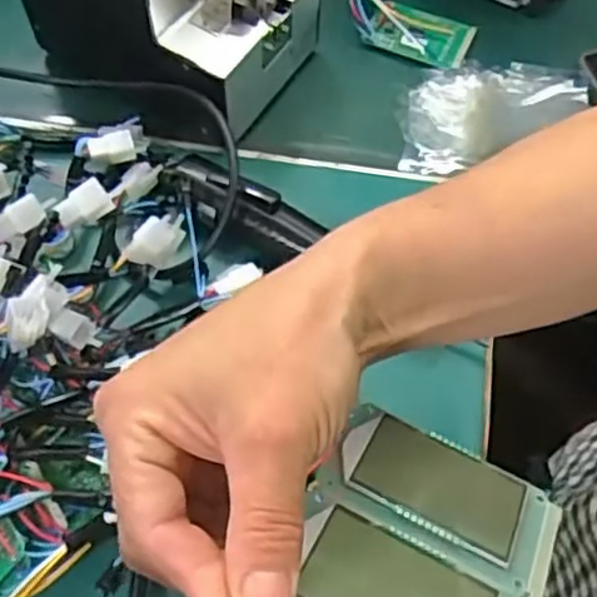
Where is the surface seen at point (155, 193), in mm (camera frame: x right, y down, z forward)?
(-100, -73, 555)

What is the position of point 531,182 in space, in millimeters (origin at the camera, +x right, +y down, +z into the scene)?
(83, -41, 283)

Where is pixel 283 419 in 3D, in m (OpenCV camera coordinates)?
(-0.004, 0.033, 0.215)

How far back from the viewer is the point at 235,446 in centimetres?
21.8

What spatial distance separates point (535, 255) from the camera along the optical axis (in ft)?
0.904

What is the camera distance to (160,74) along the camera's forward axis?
554 millimetres

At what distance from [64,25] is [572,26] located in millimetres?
389

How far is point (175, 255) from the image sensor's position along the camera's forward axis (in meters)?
0.530

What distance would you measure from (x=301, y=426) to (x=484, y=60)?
490 mm

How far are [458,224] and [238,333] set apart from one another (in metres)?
0.089

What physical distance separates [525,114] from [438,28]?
12.1 centimetres

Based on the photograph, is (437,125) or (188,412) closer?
(188,412)

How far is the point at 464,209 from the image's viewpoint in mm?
269

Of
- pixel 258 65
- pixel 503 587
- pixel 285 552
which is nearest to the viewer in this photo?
pixel 285 552

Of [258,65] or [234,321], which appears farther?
[258,65]

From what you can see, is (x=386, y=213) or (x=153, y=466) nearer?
(x=153, y=466)

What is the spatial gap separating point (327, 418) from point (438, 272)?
6.9cm

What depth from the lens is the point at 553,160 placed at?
0.953ft

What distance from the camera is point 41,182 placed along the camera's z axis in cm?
54.5

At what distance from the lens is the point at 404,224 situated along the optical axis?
0.261 m

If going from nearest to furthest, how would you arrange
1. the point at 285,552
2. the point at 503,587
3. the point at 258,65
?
1. the point at 285,552
2. the point at 503,587
3. the point at 258,65

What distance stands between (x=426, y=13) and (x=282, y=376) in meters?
0.509

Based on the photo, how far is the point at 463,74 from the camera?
0.619 metres
